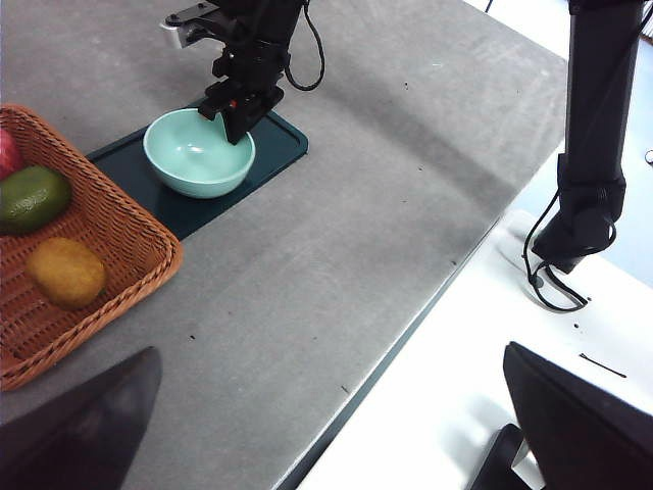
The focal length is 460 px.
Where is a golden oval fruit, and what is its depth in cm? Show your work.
Position in the image: (66, 272)
Edges: (40, 244), (94, 299)
Size in the image = sqrt((94 - 40)^2 + (299 - 244)^2) = 77 px
Actual size ≈ 6.9 cm
Distance = focal length * actual size / size in the image = 460 * 6.9 / 77 = 41.2 cm
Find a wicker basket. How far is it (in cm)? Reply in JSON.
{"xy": [132, 239], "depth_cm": 46.8}
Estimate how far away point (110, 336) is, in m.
0.444
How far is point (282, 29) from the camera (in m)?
0.483
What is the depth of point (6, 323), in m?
0.423
